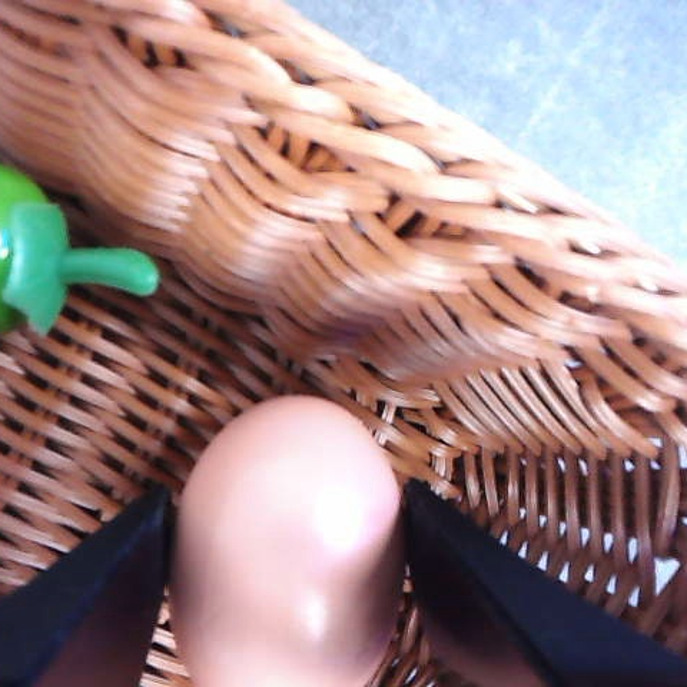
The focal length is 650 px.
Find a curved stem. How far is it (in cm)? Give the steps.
Location: (112, 268)
Opposite edges: (60, 260), (157, 276)
Apparent span = √((157 - 60)² + (276 - 260)²) = 98 px
Real span ≈ 1.6 cm
Distance = focal length × real span / apparent span = 650 × 1.6 / 98 = 10.6 cm
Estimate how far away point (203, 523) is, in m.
0.112
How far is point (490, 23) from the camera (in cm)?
14.7
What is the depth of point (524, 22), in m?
0.148
